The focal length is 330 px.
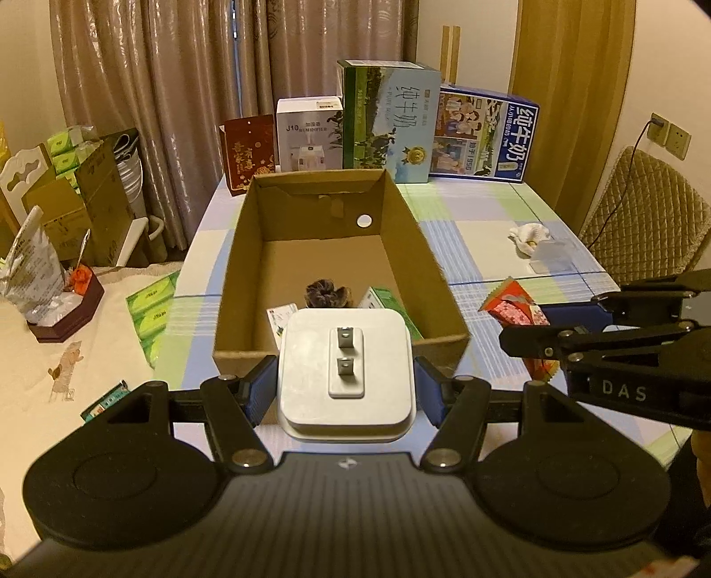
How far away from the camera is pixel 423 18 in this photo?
107.1cm

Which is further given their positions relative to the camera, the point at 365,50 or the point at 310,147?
the point at 365,50

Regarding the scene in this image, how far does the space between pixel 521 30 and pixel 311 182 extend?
702 millimetres

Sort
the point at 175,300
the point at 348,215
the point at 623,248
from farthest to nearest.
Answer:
1. the point at 623,248
2. the point at 348,215
3. the point at 175,300

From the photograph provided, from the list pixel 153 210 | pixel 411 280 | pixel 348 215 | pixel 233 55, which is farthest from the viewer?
pixel 153 210

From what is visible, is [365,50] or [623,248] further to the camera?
[365,50]

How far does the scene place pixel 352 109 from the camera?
0.591 meters

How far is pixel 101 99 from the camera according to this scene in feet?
3.758

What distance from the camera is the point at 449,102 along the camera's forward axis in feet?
2.082

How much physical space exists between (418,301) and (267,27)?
1416 millimetres

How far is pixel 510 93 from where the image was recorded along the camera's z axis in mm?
695

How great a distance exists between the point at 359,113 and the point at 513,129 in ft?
1.274

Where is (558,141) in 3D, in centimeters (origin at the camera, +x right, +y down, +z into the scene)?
(64.9, -42.9, 79.4)

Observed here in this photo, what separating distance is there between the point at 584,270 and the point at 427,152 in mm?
418

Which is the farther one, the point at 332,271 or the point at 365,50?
the point at 365,50

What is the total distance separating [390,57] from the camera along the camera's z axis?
1.275 meters

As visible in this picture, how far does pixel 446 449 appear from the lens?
6.3 centimetres

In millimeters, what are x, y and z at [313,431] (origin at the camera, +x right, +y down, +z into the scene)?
(-12, 54, 110)

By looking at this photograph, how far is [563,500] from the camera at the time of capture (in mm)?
39

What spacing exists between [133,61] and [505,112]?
152.0 centimetres

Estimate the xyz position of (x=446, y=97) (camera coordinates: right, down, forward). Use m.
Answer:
(0.220, -0.405, 0.626)

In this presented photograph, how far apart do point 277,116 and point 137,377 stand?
64.0cm

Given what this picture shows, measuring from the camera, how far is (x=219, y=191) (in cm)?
69.5
